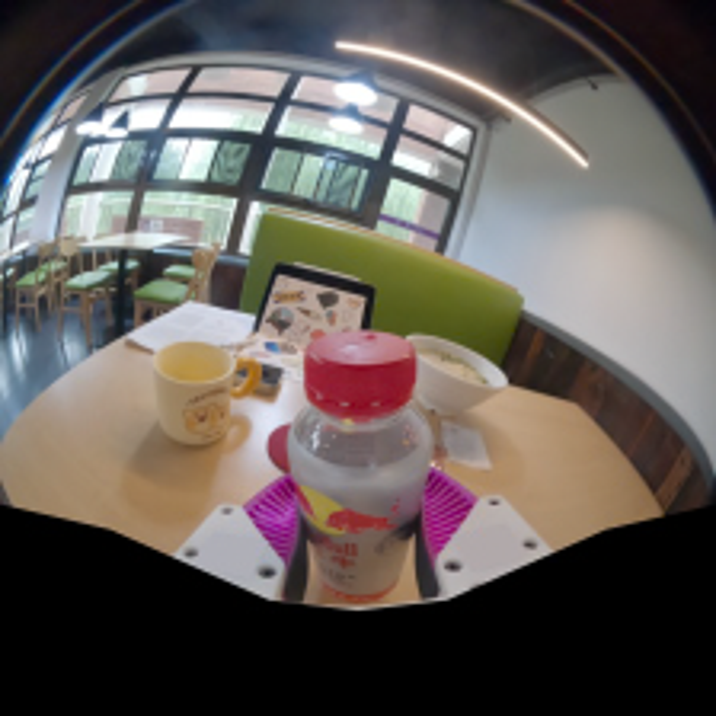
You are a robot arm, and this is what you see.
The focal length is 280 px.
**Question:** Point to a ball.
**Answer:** not in view

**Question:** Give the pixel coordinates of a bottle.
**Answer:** (359, 481)

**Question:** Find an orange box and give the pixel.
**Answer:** not in this picture

